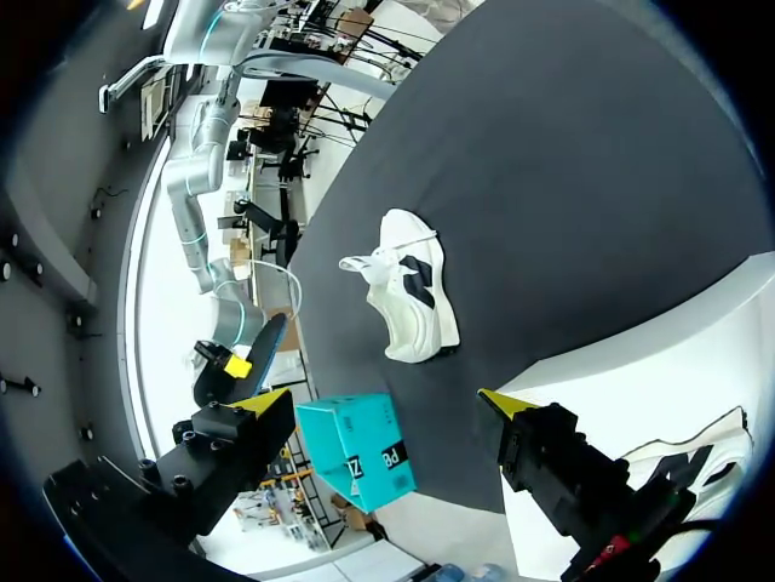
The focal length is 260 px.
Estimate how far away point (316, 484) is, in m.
2.750
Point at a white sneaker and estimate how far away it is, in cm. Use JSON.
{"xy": [402, 272], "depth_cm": 42.0}
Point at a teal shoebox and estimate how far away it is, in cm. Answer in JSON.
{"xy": [351, 433], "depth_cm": 51.7}
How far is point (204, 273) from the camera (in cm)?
63.3
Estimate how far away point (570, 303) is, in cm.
26.8
